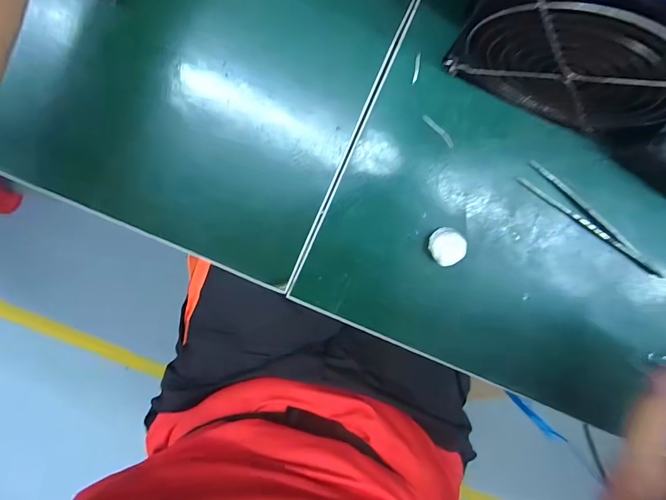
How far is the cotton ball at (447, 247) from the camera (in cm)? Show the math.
Opposite edges: (427, 246), (467, 246)
True span ≈ 2.9 cm
Apparent span = 467 - 427 = 40 px
Focal length ≈ 380 px
Distance = focal length * true span / apparent span = 380 * 2.9 / 40 = 27.6 cm
